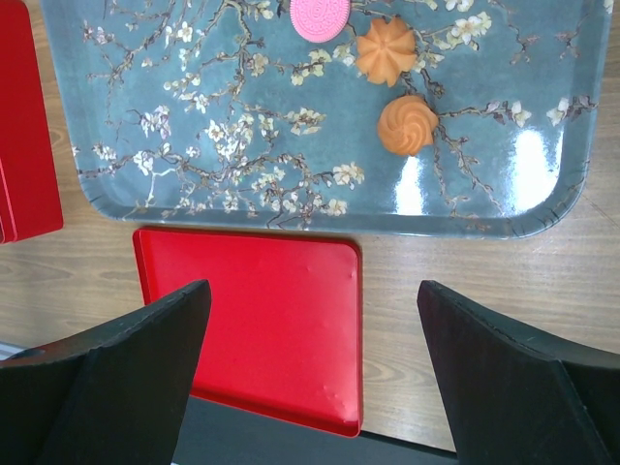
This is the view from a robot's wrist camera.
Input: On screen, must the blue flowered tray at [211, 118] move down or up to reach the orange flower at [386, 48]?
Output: Up.
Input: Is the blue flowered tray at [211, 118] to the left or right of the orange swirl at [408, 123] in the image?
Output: Left.
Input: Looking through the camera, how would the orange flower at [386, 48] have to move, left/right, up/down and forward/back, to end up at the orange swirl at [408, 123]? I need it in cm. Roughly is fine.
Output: Right 2cm; down 5cm; forward 1cm.
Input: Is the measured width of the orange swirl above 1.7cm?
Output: Yes.
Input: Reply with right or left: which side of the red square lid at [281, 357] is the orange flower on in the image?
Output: Right.
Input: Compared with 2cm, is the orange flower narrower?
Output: No.
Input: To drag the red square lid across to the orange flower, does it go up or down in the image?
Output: Up.
